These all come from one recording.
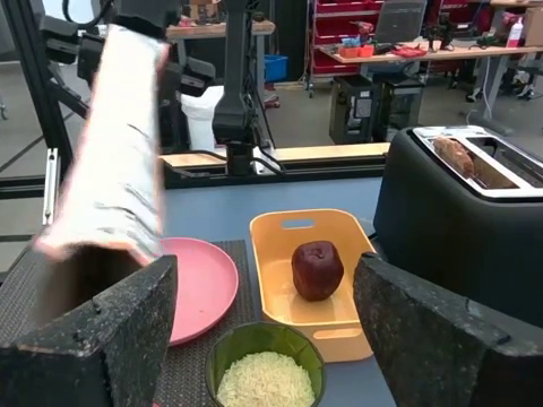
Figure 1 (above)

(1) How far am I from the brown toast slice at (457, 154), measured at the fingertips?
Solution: 377 mm, roughly.
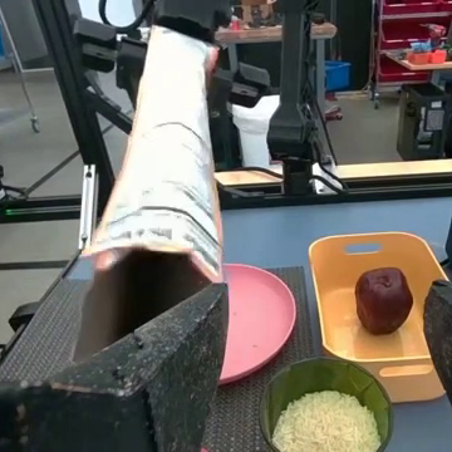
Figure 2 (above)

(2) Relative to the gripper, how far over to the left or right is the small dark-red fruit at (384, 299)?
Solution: Roughly 94 mm to the right for the small dark-red fruit at (384, 299).
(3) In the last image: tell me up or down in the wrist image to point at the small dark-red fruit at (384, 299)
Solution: Direction: down.
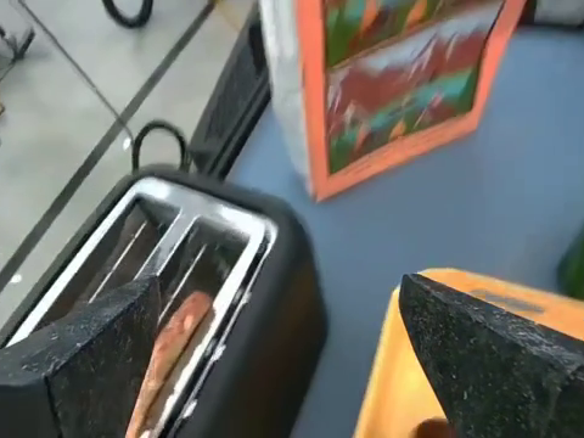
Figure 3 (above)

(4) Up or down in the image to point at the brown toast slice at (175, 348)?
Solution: That's a move down.
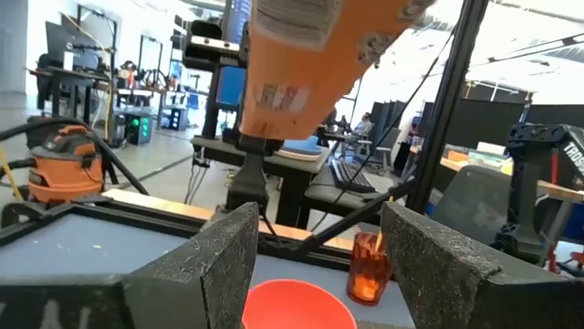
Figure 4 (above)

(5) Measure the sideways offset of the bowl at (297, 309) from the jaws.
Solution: Close to 7 mm to the left.
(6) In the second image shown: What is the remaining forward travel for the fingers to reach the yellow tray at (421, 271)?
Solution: That'd be 345 mm.
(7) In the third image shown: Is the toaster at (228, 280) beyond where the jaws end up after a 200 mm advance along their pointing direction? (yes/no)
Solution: No.
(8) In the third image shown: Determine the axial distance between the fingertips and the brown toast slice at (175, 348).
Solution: 54 mm in the pointing direction.
